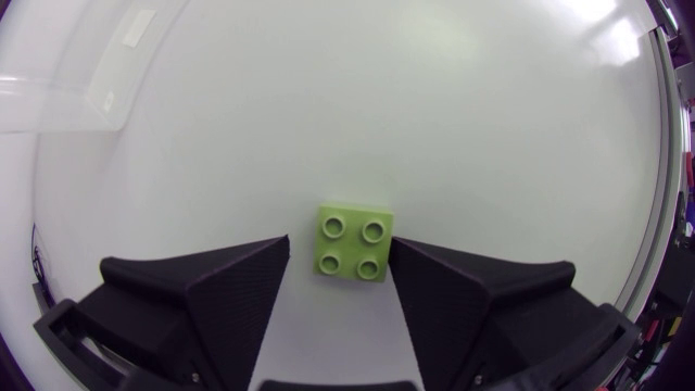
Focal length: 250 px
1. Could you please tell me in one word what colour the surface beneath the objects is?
White
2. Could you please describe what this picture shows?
A small toy brick sits on a smooth white surface between the two black fingers of a gripper, with part of a clear plastic container at the upper left.
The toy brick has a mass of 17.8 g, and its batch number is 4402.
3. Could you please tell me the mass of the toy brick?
The toy brick has a mass of 17.8 g.
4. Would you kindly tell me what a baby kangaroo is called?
A joey
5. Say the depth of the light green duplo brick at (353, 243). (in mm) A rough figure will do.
101
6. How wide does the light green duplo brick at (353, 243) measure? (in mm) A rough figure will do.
31
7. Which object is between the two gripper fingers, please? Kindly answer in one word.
Brick
